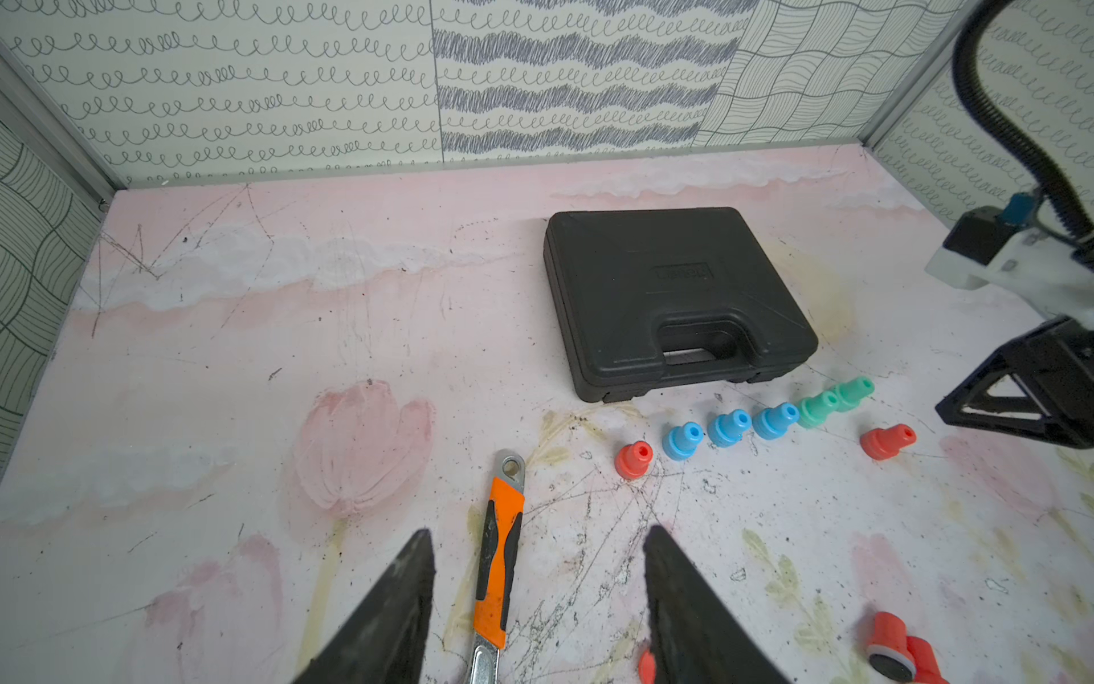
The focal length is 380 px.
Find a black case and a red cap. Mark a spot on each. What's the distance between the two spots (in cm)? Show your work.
Black case: pixel (666, 279), depth: about 37.1 cm
Red cap: pixel (883, 443), depth: about 36.2 cm
Difference across the image: about 24.9 cm
Depth difference = 37.1 - 36.2 = 0.9 cm
Total distance = sqrt(difference across the image^2 + depth difference^2) = sqrt(24.9^2 + 0.9^2) = 24.9 cm
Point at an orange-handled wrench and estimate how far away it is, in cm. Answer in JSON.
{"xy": [507, 490], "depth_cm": 30.4}
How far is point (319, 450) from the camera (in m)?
0.315
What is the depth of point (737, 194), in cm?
57.4
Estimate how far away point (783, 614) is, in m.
0.296
